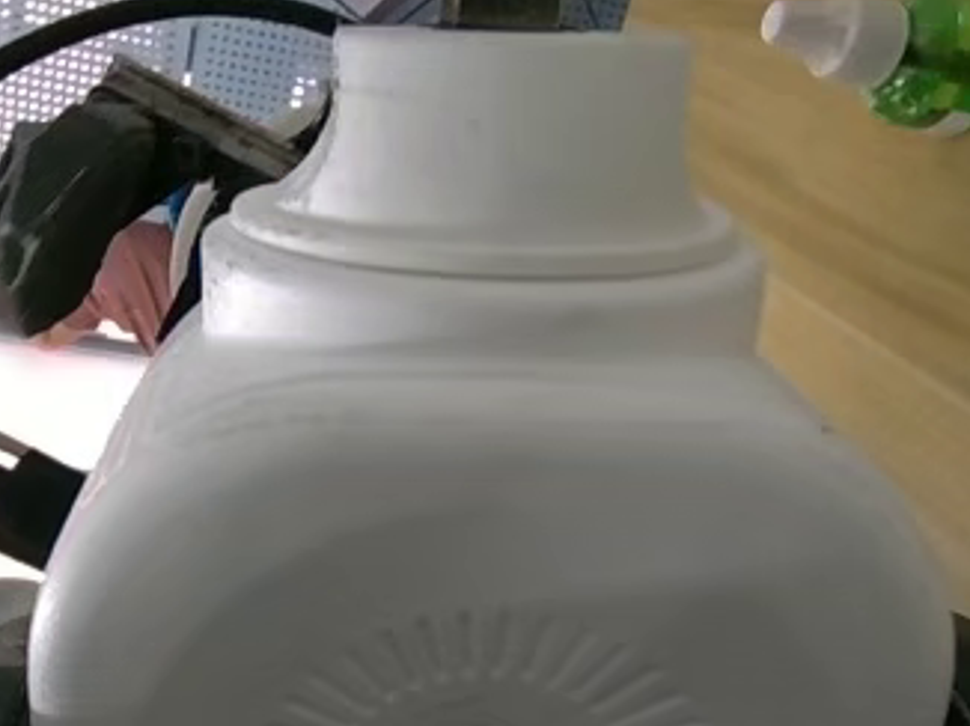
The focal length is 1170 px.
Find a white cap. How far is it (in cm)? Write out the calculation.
Position in the image: (852, 37)
Endpoints: (772, 41), (906, 41)
Size in the image = 906 - 772 = 134 px
Physical size ≈ 4.1 cm
Depth = focal length · physical size / size in the image = 1170 · 4.1 / 134 = 35.8 cm
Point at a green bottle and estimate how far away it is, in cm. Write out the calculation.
Position in the image: (935, 60)
Endpoints: (894, 1), (894, 123)
Size in the image = 123 - 1 = 122 px
Physical size ≈ 3.9 cm
Depth = focal length · physical size / size in the image = 1170 · 3.9 / 122 = 37.4 cm
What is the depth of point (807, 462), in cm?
6.5
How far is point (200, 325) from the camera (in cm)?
8.2
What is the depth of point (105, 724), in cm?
6.9
